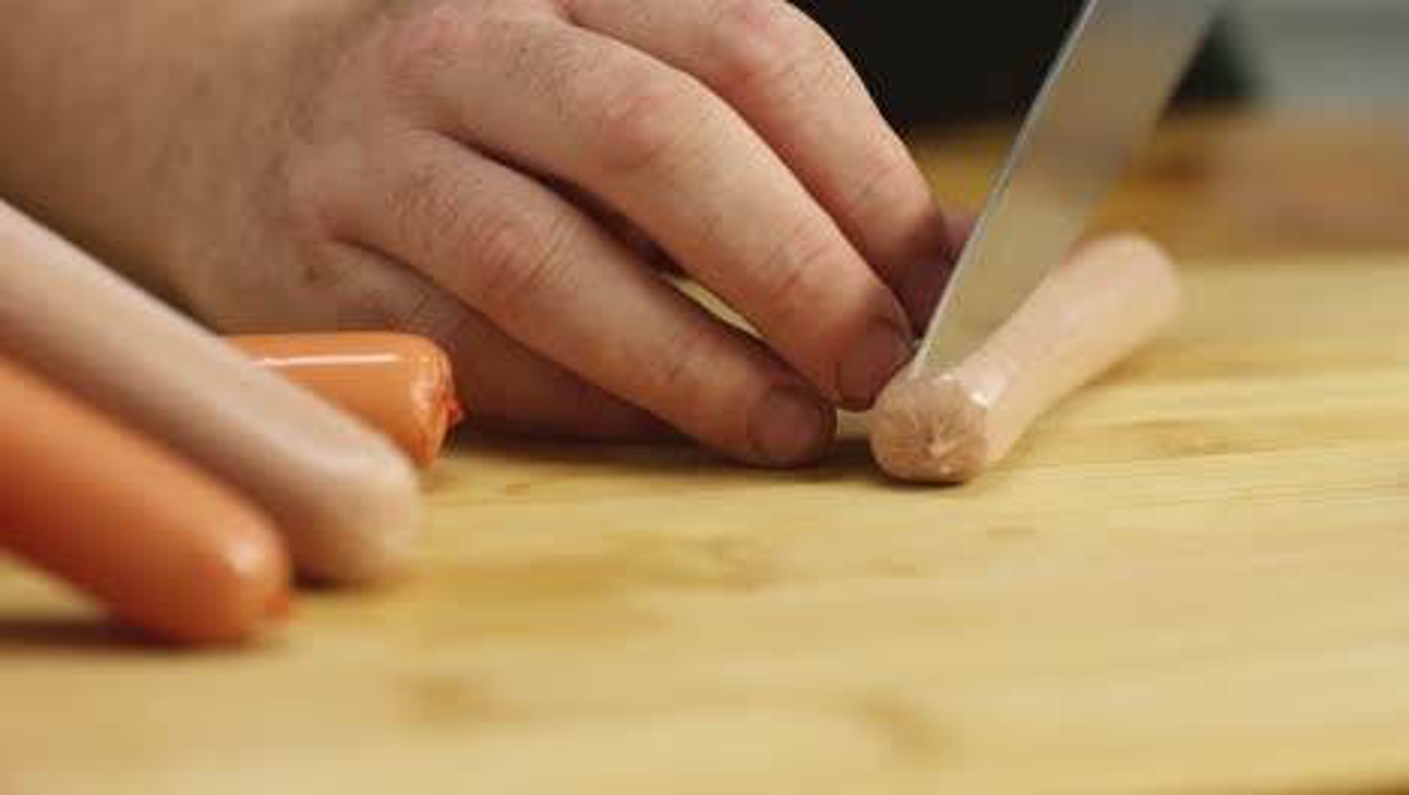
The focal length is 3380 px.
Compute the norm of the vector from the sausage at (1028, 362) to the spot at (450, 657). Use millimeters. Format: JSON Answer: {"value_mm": 176}
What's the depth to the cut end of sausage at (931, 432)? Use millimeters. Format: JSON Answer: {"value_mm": 664}
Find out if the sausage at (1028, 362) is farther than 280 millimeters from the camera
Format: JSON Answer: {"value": true}
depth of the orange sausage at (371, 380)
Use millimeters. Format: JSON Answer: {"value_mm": 645}
